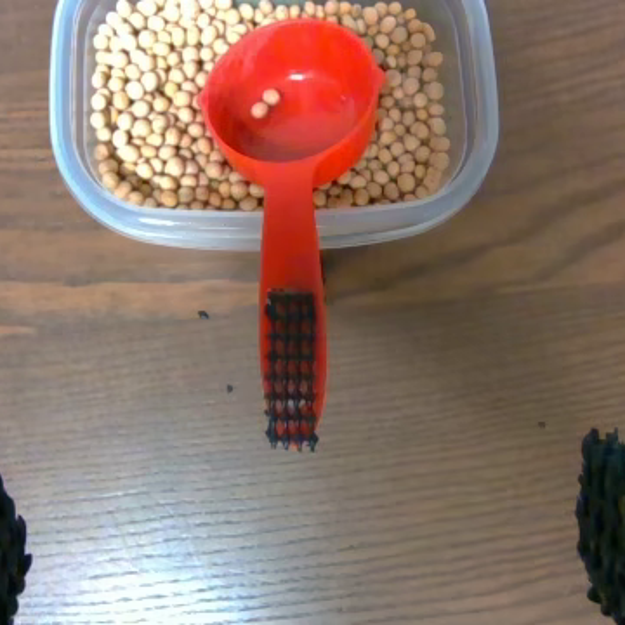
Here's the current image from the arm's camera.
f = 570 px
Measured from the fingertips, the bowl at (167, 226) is 124 millimetres away.
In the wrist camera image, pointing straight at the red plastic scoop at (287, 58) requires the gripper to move up.
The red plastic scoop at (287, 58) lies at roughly 224 millimetres from the camera.
